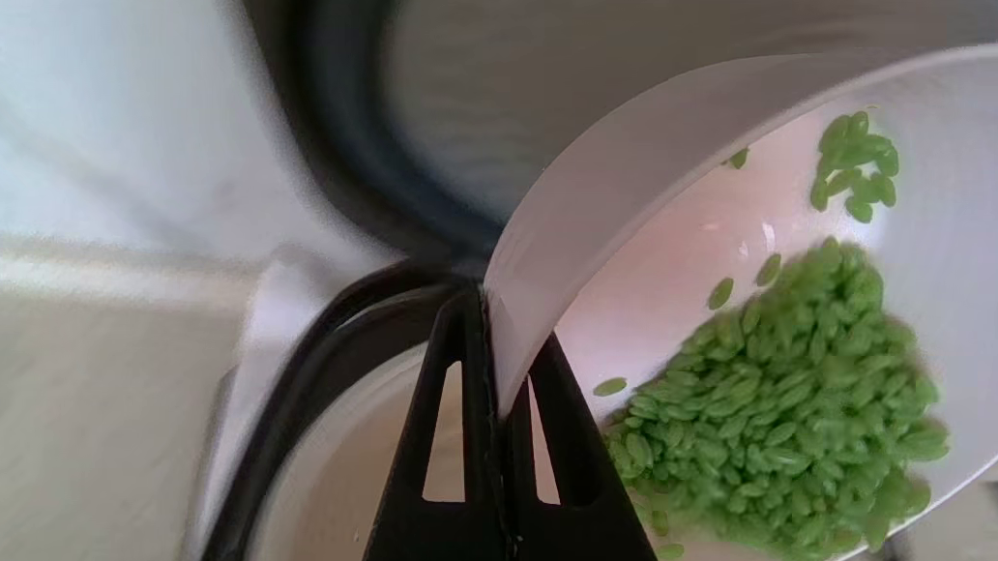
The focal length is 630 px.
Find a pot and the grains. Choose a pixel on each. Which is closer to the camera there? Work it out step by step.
Pot: pixel (323, 526), depth ≈ 22.9 cm
Grains: pixel (778, 429), depth ≈ 15.6 cm
Comparison: 15.6 < 22.9
Closer: grains
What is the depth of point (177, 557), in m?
0.38
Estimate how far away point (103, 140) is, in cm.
35.6
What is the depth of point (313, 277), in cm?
44.6
